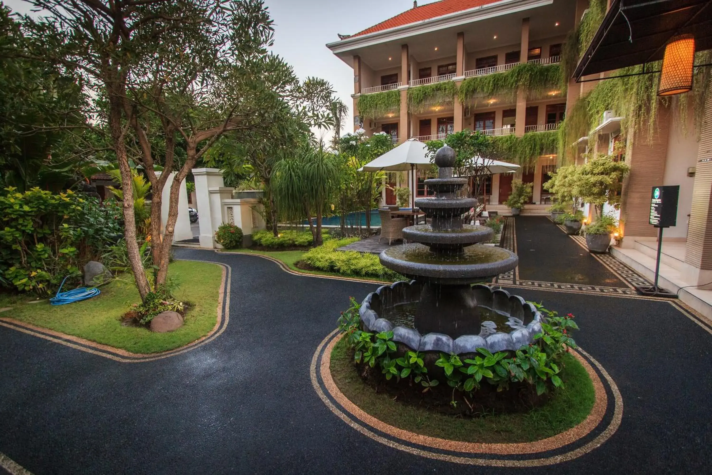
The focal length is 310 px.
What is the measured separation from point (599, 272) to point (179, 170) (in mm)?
9097

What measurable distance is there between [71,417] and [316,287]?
4109mm

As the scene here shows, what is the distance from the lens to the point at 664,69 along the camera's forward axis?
436 centimetres

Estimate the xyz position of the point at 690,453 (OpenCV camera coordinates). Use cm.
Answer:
(252, 162, 233)

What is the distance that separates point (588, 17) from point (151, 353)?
52.2ft

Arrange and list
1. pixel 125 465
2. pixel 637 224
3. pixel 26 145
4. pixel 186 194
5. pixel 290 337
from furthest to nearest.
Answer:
pixel 186 194 > pixel 637 224 > pixel 26 145 > pixel 290 337 > pixel 125 465

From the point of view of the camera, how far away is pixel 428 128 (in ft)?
82.9

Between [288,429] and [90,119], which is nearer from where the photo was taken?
[288,429]

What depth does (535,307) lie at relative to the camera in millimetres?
3807

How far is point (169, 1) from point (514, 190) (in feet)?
68.0

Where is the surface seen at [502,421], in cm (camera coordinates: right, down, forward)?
(128, 160, 269)

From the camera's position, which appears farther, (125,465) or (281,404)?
(281,404)

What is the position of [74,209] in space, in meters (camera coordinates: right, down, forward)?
(-5.58, -0.56, 6.13)

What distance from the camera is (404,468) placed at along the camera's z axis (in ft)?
7.45

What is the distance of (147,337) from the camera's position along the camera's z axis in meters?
4.28

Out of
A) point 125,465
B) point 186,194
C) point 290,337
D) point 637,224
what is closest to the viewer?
point 125,465

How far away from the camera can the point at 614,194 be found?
29.7 feet

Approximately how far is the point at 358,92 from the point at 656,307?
23.5 metres

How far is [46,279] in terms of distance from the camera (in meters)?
5.83

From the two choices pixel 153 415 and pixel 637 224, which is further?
pixel 637 224

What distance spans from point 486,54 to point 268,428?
89.1ft

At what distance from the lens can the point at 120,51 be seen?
3506mm

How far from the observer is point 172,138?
195 inches
